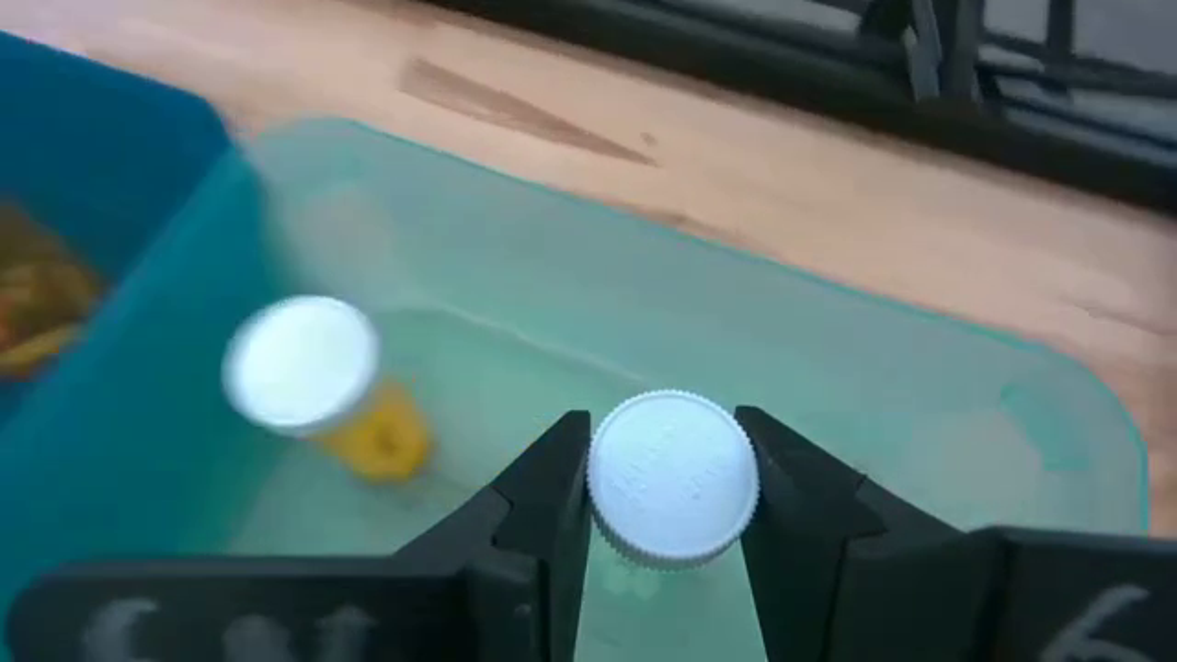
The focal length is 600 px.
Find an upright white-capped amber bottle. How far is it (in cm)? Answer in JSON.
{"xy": [674, 473], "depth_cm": 9.0}
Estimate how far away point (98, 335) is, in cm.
11.1
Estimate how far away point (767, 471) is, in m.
0.083
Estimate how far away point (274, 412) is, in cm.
11.1
